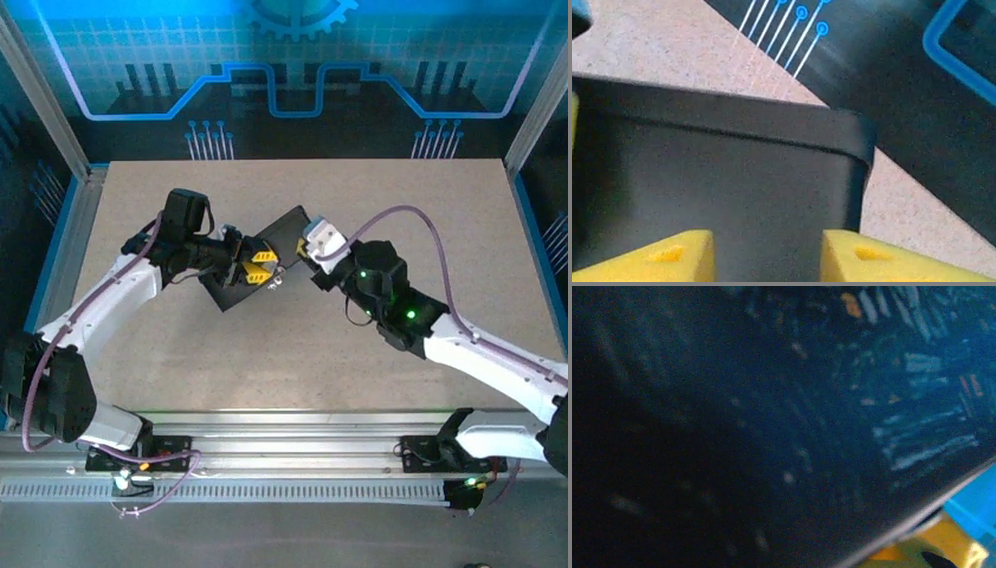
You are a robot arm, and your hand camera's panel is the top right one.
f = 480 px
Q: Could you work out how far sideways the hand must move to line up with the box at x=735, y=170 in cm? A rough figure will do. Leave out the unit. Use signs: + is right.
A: -1
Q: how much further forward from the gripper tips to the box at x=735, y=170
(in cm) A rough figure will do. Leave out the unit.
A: 6
